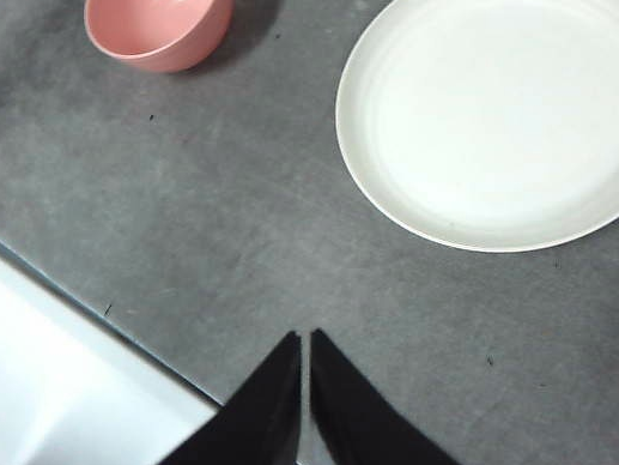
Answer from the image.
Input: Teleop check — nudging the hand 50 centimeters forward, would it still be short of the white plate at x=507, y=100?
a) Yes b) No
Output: b) No
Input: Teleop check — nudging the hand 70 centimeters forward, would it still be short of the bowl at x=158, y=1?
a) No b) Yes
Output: a) No
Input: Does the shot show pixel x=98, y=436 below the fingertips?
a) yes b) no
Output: a) yes
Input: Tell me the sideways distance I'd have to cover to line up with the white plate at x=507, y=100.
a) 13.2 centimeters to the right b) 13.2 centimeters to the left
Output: a) 13.2 centimeters to the right
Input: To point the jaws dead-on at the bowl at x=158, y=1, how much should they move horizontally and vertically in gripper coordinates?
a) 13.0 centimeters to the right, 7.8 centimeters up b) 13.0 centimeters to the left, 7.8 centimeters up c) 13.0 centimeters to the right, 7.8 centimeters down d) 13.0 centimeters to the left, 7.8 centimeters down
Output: b) 13.0 centimeters to the left, 7.8 centimeters up
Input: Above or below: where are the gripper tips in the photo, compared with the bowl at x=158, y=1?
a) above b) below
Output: b) below
